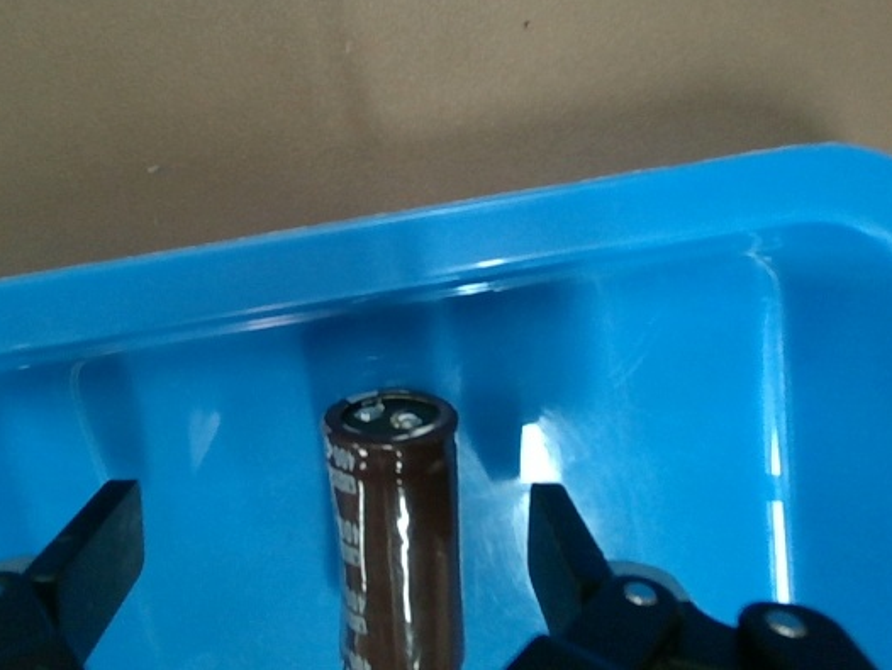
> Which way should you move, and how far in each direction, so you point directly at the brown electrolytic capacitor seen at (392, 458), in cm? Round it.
right by 1 cm and up by 3 cm
